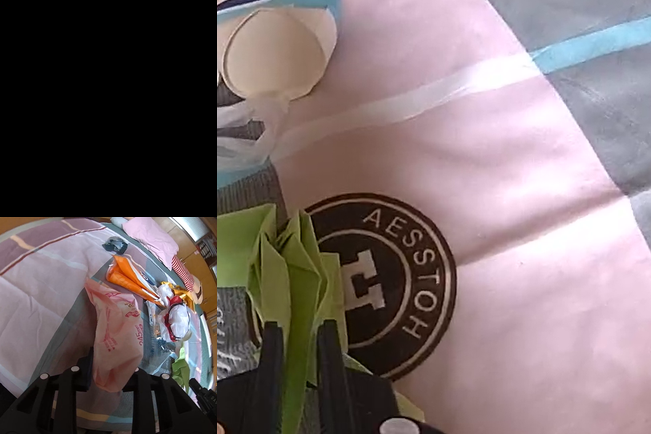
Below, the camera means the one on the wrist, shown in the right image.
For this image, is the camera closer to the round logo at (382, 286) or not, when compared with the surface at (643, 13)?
yep

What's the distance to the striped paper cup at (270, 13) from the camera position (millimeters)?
202

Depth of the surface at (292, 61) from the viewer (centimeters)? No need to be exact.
21

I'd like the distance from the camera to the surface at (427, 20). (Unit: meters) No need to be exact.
0.24

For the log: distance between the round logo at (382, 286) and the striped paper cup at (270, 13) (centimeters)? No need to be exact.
13

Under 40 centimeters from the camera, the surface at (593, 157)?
yep

